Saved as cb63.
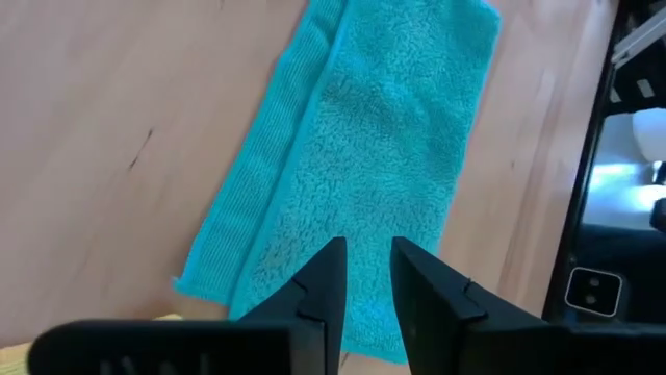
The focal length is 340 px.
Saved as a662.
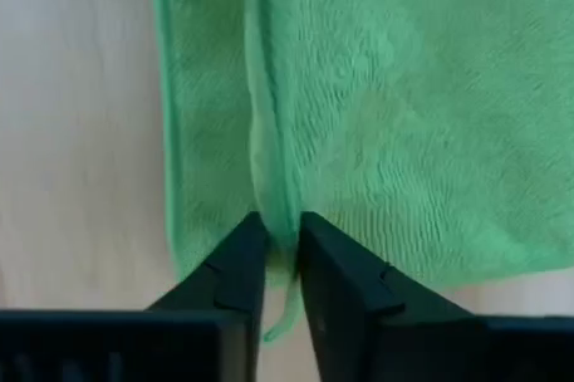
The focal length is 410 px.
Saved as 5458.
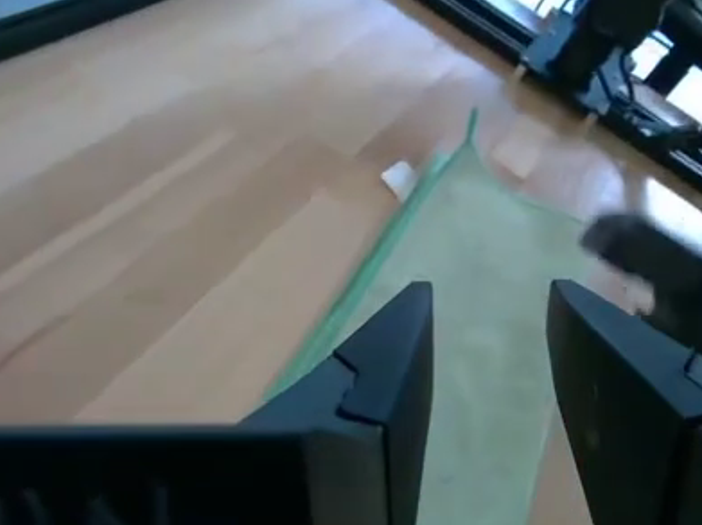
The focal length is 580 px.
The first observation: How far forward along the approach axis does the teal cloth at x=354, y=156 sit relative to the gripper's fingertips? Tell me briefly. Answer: It's 121 millimetres.
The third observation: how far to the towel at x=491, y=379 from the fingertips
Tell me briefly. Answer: The towel at x=491, y=379 is 340 millimetres away.
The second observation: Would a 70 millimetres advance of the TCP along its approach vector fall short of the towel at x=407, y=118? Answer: No
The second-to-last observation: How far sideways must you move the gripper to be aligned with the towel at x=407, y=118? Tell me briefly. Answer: Looks like 43 millimetres to the right.
